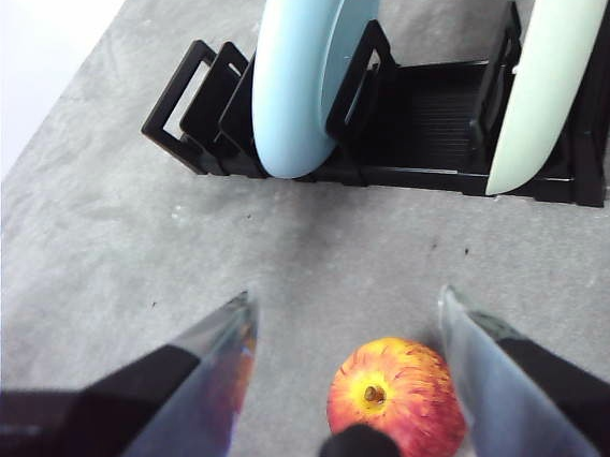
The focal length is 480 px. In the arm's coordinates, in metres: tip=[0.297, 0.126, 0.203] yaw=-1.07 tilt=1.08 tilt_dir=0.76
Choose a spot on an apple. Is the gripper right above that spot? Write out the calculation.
Apple: pixel (396, 395)
Spot straight below the gripper: (496, 440)
Gap right in the image ~ -0.035 m
Gap up in the image ~ 0.011 m
Image right, in the arm's axes = (cos(yaw), sin(yaw)) = (cos(-1.07), sin(-1.07)) = (0.480, -0.877)
Image up, in the arm's axes = (-sin(yaw), cos(yaw)) = (0.877, 0.480)
Move = gap right * image right + gap up * image up = -0.035 * (0.480, -0.877) + 0.011 * (0.877, 0.480) = (-0.007, 0.036) m
New position = tip + move = (0.297, 0.126) + (-0.007, 0.036) = (0.290, 0.162) m
Length of the move = sqrt((-0.007)**2 + 0.036**2) = 0.037 m
Lined up (within 0.02 m)? 0.037 >= 0.02, so no
